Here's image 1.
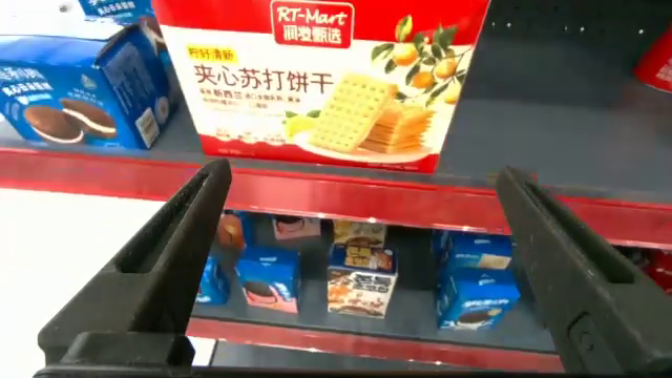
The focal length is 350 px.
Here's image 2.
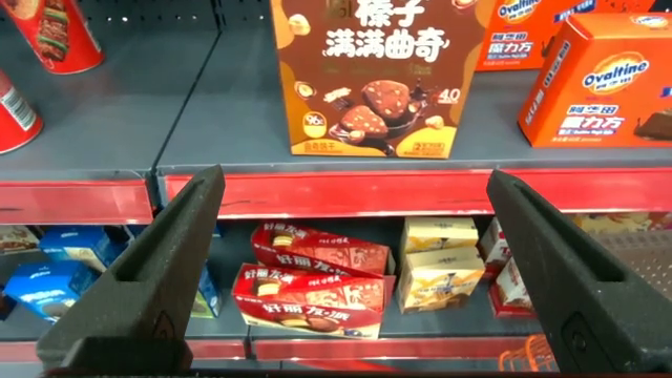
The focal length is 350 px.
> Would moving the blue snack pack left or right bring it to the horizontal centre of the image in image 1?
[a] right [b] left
[b]
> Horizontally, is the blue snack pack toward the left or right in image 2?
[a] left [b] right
[a]
